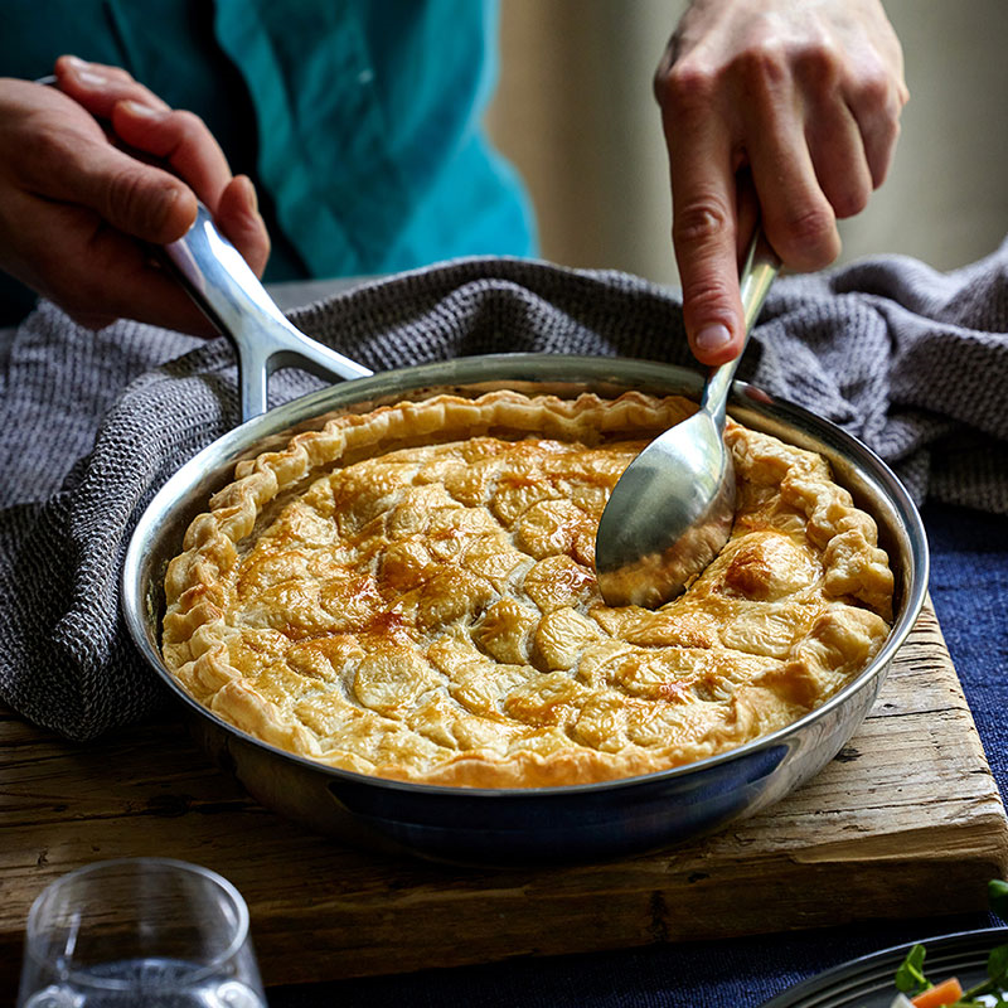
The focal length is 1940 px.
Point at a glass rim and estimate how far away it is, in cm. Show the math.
Pixel: (135, 861)
Endpoints: (27, 929), (246, 906)
Apparent span = sqrt((246 - 27)^2 + (929 - 906)^2) = 220 px
Physical span ≈ 5.9 cm
Depth = focal length * physical span / apparent span = 1940 * 5.9 / 220 = 52.0 cm
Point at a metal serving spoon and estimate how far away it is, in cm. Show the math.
Pixel: (678, 481)
Endpoints: (629, 602), (773, 251)
Apparent span = sqrt((773 - 629)^2 + (602 - 251)^2) = 379 px
Physical span ≈ 14.2 cm
Depth = focal length * physical span / apparent span = 1940 * 14.2 / 379 = 72.7 cm
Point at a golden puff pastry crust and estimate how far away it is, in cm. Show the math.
Pixel: (505, 597)
Endpoints: (168, 597), (888, 602)
Apparent span = sqrt((888 - 168)^2 + (602 - 597)^2) = 720 px
Physical span ≈ 26.2 cm
Depth = focal length * physical span / apparent span = 1940 * 26.2 / 720 = 70.6 cm
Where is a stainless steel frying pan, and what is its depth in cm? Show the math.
Pixel: (507, 812)
Endpoints: (135, 534), (859, 717)
Apparent span = sqrt((859 - 135)^2 + (717 - 534)^2) = 747 px
Physical span ≈ 24.0 cm
Depth = focal length * physical span / apparent span = 1940 * 24.0 / 747 = 62.3 cm
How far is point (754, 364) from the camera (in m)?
0.86
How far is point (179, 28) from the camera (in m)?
1.05
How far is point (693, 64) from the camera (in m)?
0.80
